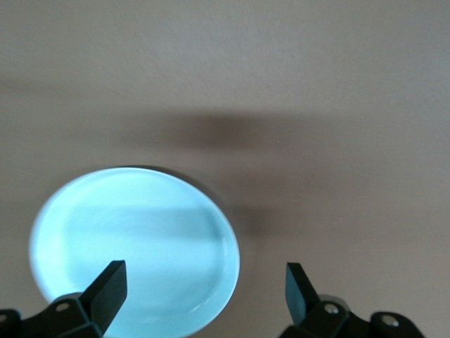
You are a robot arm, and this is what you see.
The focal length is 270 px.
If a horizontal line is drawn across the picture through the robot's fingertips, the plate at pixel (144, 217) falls above it.
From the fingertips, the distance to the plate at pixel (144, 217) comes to 110 mm.
